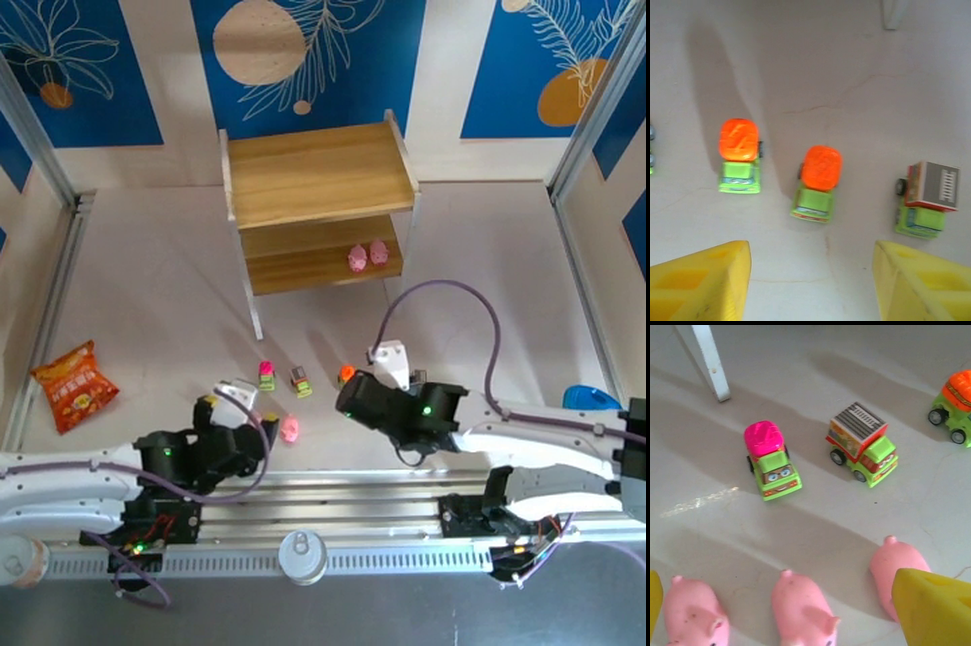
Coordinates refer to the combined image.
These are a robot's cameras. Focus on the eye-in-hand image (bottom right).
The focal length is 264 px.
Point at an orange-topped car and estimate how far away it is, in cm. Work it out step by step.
Pixel: (962, 406)
Edge pixels: (956, 372), (956, 443)
Apparent span = 443 - 372 = 71 px
Actual span ≈ 5.2 cm
Depth = focal length × actual span / apparent span = 264 × 5.2 / 71 = 19.3 cm
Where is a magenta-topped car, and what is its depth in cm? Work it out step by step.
Pixel: (771, 459)
Edge pixels: (754, 423), (784, 494)
Apparent span = √((784 - 754)² + (494 - 423)²) = 77 px
Actual span ≈ 5.4 cm
Depth = focal length × actual span / apparent span = 264 × 5.4 / 77 = 18.5 cm
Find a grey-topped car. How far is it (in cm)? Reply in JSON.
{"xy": [862, 444], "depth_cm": 16.8}
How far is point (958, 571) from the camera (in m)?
0.161
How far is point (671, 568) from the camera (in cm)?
17.5
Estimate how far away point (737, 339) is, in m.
0.286
